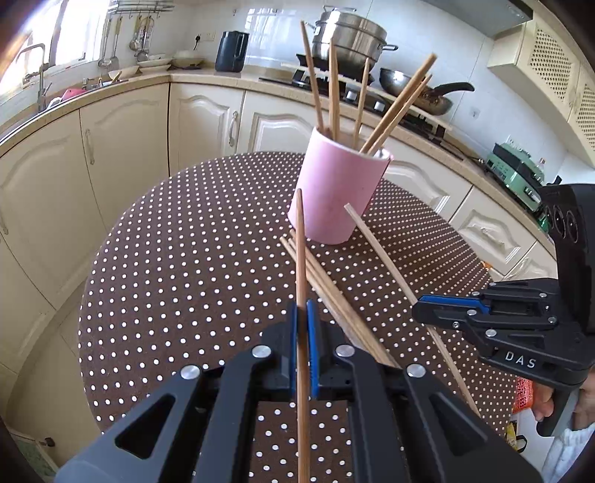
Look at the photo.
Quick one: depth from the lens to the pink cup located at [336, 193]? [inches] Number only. 8.1
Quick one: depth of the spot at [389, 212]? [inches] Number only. 13.5
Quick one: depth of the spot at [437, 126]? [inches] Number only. 28.8
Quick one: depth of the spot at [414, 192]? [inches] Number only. 25.8
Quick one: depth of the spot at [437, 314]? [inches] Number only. 5.6
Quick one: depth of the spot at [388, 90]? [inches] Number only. 26.0
